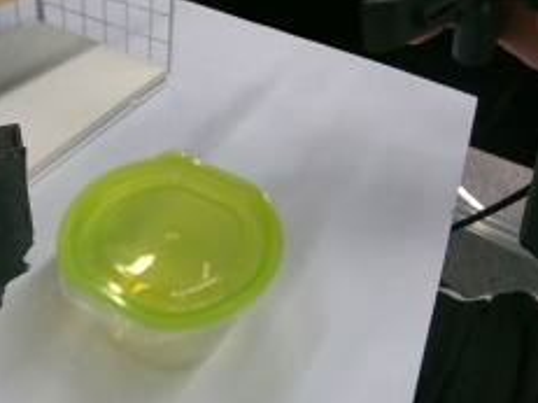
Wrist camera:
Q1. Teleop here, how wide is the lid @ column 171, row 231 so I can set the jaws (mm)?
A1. 100 mm

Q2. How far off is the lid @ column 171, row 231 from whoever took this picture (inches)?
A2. 9.9 in

